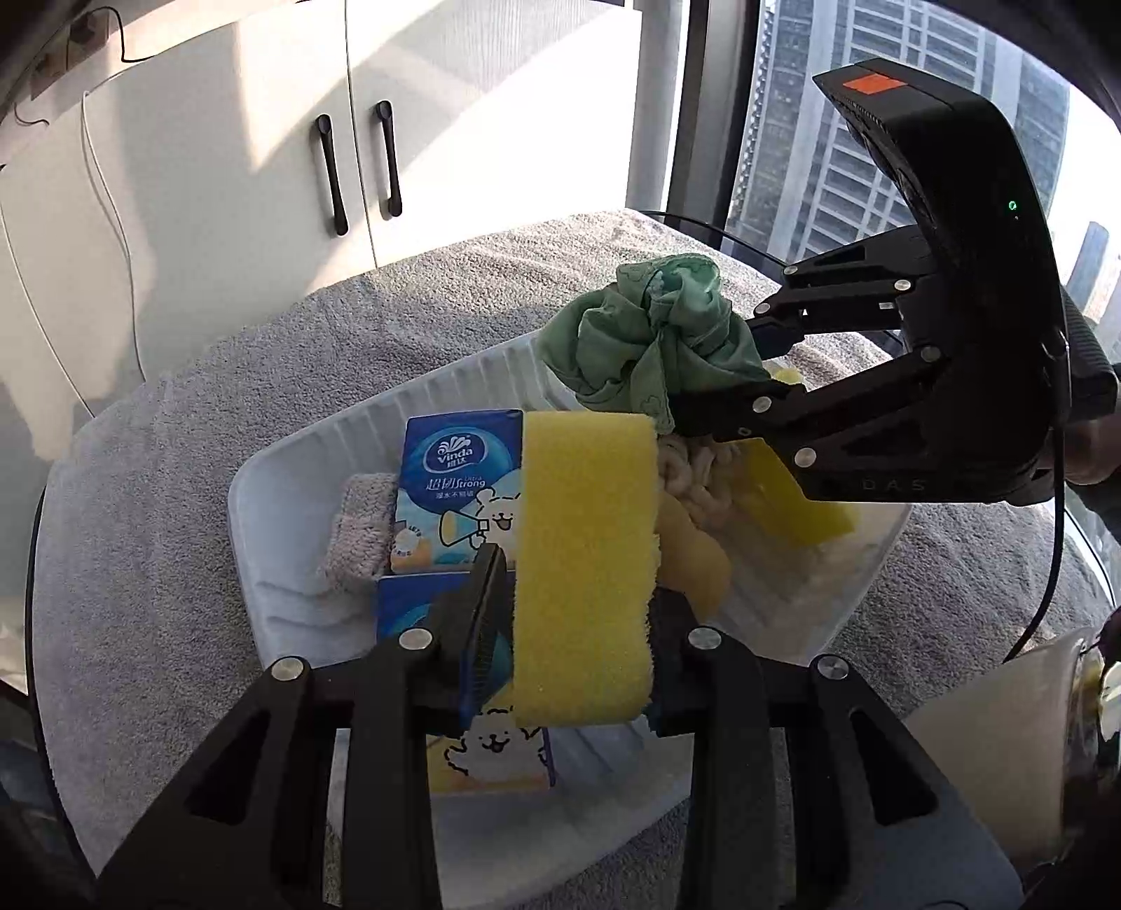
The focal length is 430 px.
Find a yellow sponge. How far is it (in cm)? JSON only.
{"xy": [589, 465], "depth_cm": 10.4}
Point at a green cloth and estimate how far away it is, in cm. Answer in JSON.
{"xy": [659, 333], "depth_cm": 14.8}
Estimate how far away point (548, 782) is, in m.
0.096
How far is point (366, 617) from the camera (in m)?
0.148
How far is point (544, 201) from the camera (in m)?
0.495
